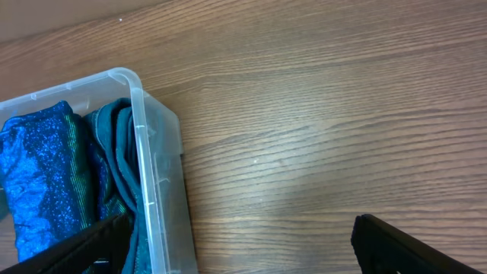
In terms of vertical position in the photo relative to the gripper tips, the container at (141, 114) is further up.
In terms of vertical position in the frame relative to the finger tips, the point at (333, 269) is further down.
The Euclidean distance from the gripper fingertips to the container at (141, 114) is 0.21 m.
